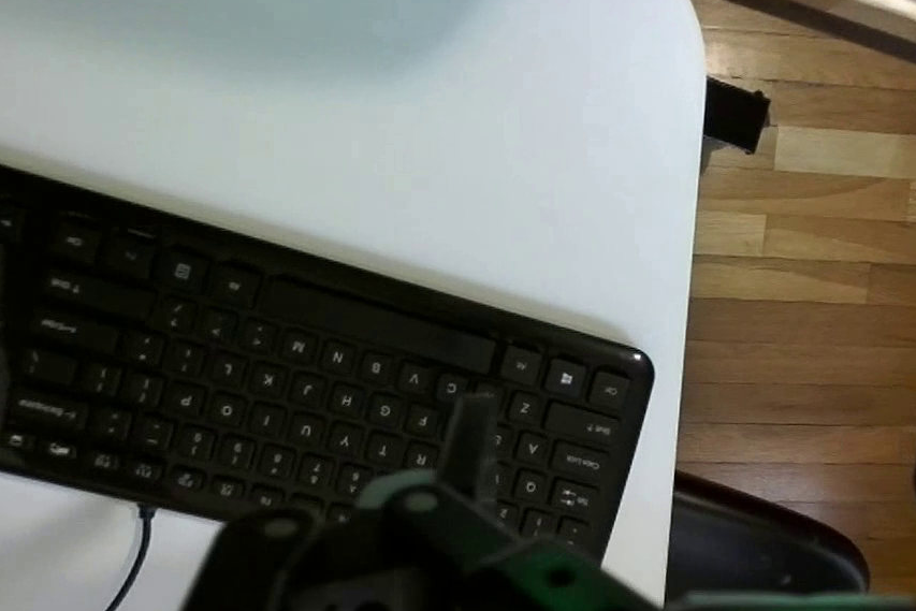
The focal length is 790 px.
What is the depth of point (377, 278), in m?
0.385
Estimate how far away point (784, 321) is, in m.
1.173
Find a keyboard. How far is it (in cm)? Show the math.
Position in the image: (121, 352)
Edges: (185, 512), (261, 241)
Span in pixels = √((261 - 185)² + (512 - 241)²) = 281 px
Real span ≈ 13.7 cm
Depth = focal length · real span / span in pixels = 790 · 13.7 / 281 = 38.5 cm
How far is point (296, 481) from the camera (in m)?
0.390
